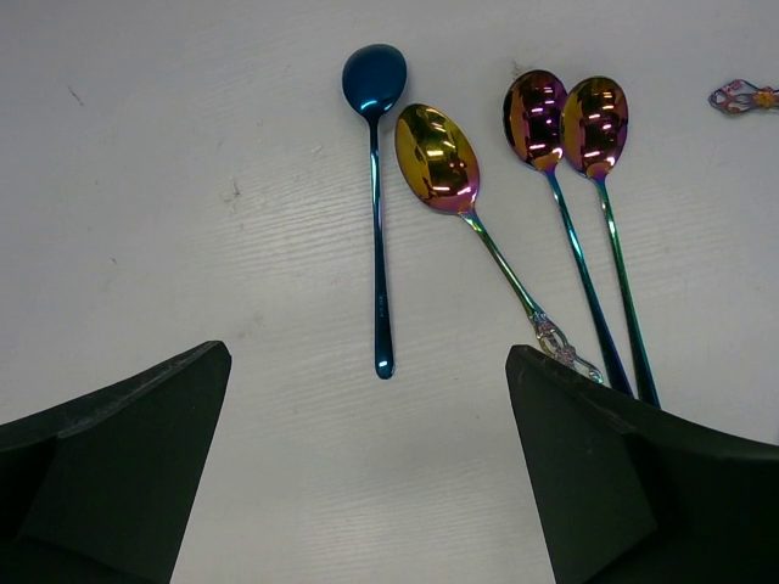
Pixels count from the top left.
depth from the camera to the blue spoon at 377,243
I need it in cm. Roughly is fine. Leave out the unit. 29
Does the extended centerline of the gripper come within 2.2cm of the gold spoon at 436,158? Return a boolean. False
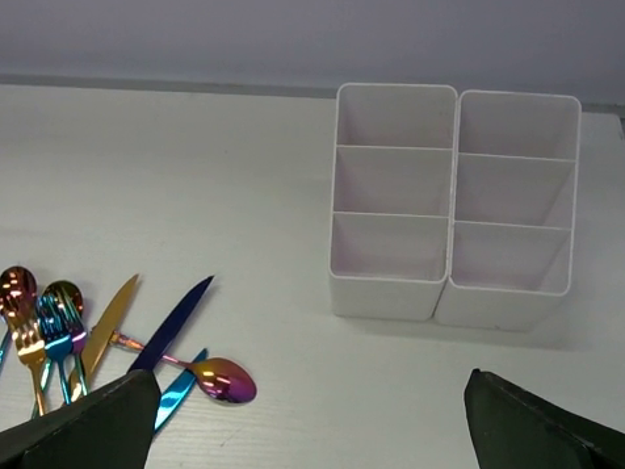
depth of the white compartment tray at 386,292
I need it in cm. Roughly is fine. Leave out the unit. 42
